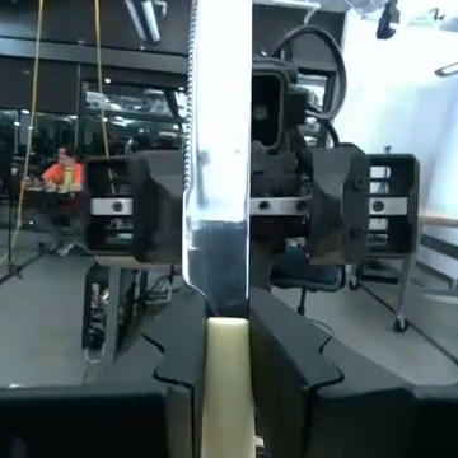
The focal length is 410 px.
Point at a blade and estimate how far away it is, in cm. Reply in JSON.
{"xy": [220, 51], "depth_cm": 10.7}
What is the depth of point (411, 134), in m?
4.33
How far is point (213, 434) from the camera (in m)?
0.09
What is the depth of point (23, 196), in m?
4.10
